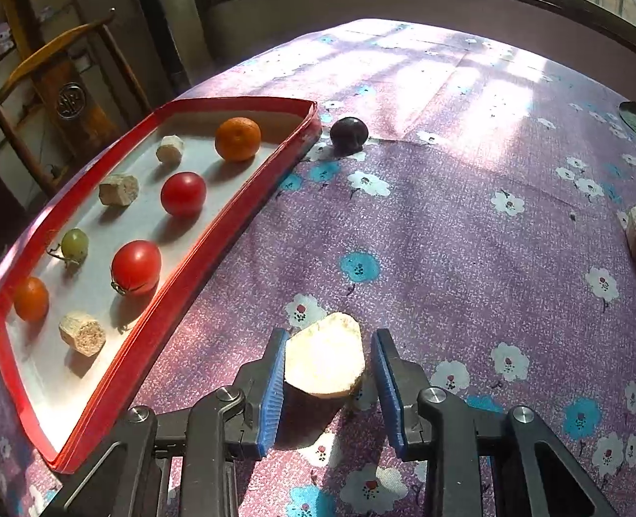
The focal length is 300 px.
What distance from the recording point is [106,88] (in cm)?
129.1

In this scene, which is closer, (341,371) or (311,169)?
(341,371)

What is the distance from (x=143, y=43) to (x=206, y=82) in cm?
160.3

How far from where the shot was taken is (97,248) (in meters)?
0.200

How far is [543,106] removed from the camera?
0.237m

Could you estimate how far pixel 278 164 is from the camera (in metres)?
0.187

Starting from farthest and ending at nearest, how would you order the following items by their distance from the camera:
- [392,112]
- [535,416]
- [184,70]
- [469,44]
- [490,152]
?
[184,70] > [469,44] > [392,112] > [490,152] > [535,416]

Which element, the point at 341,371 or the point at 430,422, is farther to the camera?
the point at 341,371

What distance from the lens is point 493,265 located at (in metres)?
0.142

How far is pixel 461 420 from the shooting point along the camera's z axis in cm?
6.4

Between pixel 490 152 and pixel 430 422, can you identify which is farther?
pixel 490 152

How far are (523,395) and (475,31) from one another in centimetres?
123.5

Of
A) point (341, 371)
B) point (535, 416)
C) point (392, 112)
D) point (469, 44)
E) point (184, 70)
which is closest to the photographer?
point (535, 416)

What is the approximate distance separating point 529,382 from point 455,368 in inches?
1.51

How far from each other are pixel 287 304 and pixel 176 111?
0.900 feet

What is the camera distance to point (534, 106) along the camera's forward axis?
238 millimetres

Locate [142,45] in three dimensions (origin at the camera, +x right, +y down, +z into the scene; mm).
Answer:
(-1053, -1256, 1234)

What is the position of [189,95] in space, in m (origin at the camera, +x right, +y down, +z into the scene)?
(-0.175, -0.220, 0.339)

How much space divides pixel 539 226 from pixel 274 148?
0.201 m

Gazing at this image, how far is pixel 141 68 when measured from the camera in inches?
52.80

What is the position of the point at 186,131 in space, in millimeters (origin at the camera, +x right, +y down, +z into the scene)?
(-140, -134, 279)

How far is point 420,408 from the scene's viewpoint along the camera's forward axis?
0.073m

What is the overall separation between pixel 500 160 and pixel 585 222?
80 mm
